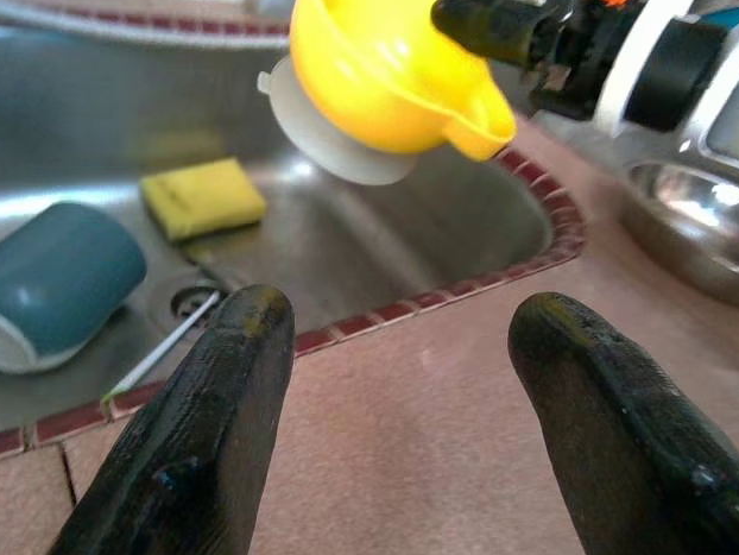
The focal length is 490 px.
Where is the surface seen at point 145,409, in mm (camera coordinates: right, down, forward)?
(-30, 18, 65)

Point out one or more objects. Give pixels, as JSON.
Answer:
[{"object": "metal bowl", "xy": [687, 222]}]

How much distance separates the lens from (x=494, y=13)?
0.219 m

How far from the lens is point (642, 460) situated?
61 millimetres

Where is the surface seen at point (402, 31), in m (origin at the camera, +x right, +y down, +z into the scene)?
(0.017, -0.129, 0.250)

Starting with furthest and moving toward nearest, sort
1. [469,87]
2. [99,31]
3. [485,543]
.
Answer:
[99,31]
[469,87]
[485,543]

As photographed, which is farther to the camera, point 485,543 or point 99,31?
point 99,31

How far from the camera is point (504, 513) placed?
144 millimetres

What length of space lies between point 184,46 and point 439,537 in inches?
15.27

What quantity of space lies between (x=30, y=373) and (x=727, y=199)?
0.482m

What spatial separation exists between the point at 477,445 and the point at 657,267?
0.636ft

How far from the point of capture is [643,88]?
20.0 centimetres

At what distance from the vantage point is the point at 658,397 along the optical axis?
0.212ft

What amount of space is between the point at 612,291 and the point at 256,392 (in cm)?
23.0

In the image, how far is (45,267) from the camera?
0.917ft

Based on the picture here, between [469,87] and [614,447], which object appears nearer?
[614,447]

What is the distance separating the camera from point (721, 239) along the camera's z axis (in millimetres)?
336

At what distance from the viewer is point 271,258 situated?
17.36 inches
